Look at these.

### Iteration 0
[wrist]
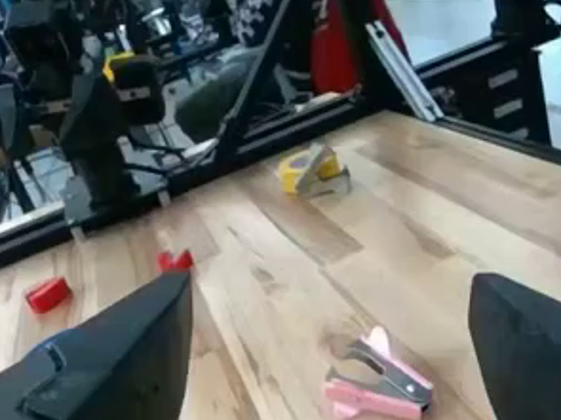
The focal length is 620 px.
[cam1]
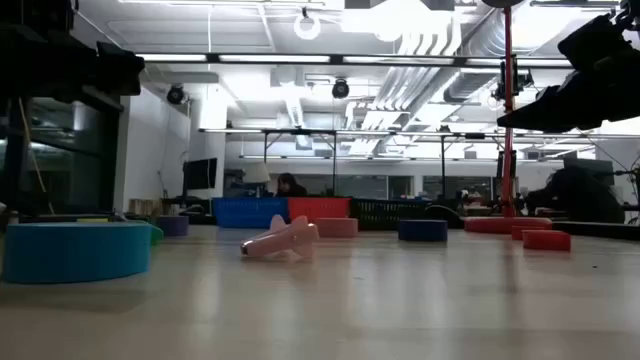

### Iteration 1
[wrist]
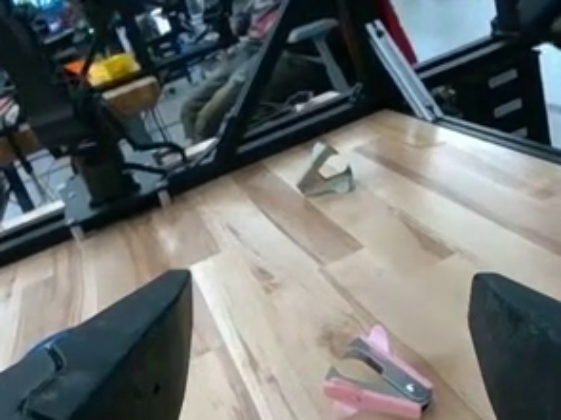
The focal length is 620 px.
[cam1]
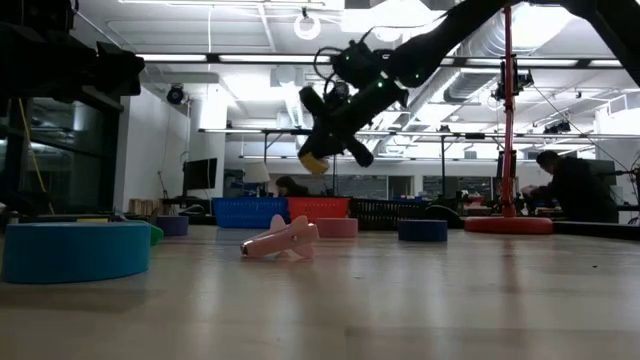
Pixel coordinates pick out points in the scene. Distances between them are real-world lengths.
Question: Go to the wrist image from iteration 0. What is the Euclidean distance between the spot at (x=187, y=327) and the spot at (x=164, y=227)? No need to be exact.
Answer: The distance is about 0.59 meters.

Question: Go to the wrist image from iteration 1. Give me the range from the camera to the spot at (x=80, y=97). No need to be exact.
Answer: 0.68 meters.

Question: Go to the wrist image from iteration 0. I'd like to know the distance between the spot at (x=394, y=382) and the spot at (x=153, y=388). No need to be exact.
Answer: It comes to 0.27 meters.

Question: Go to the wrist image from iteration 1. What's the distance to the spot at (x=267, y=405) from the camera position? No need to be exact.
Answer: 0.37 meters or so.

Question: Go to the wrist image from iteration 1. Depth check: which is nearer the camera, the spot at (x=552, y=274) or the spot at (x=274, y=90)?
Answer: The closer one is the spot at (x=552, y=274).

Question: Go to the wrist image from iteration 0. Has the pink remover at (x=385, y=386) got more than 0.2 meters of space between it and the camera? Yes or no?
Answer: Yes

